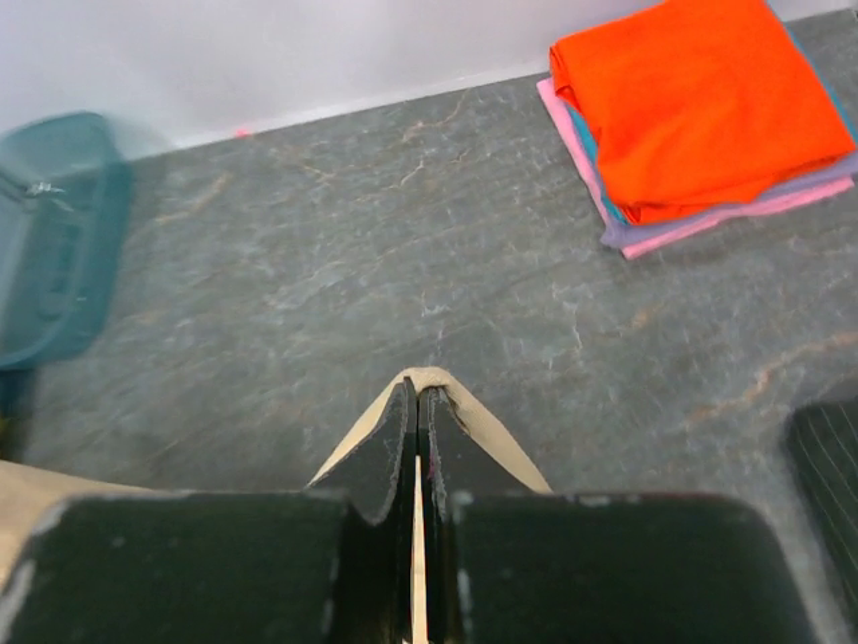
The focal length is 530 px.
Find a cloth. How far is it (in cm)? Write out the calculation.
Position in the image: (675, 93)
Edge pixels: (599, 146), (801, 54)
Apparent size = sqrt((801 - 599)**2 + (146 - 54)**2) = 222 px
Physical size ~ 19.5 cm
Depth = focal length * physical size / apparent size = 530 * 19.5 / 222 = 46.6 cm
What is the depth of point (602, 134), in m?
0.495
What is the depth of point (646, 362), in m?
0.482
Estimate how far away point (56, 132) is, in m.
0.727
